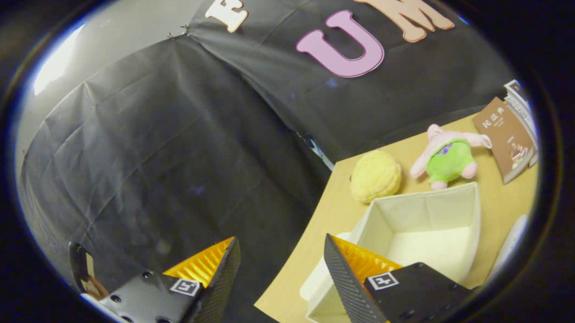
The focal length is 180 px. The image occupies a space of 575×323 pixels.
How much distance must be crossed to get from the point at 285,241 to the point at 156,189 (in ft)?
1.80

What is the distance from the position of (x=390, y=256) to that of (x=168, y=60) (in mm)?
1260

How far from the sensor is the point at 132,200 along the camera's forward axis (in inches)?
16.21

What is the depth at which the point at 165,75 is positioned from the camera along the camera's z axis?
61.1 centimetres

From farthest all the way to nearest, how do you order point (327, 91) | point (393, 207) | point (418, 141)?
point (327, 91)
point (418, 141)
point (393, 207)

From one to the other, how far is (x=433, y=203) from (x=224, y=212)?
2.010ft

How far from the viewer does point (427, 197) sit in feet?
0.70

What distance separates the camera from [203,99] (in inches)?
27.23

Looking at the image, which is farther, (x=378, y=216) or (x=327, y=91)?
(x=327, y=91)

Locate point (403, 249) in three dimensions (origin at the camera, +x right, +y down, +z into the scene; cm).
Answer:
(26.1, 21.9, 28.8)

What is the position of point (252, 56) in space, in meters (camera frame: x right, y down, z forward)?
(-0.173, -0.634, 0.771)

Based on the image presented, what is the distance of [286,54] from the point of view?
69.9 centimetres

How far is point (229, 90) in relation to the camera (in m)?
0.79

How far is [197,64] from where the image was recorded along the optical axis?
72.6 centimetres

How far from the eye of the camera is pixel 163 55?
62.2 centimetres

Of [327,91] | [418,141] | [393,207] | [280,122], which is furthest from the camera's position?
[280,122]

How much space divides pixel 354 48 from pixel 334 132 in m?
0.49

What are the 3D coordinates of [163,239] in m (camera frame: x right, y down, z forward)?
(-0.404, 0.289, 0.425)

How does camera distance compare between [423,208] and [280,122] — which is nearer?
[423,208]

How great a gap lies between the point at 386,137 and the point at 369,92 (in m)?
0.25

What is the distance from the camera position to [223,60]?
0.82 m

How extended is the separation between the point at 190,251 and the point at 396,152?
0.83m

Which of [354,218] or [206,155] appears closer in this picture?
[354,218]
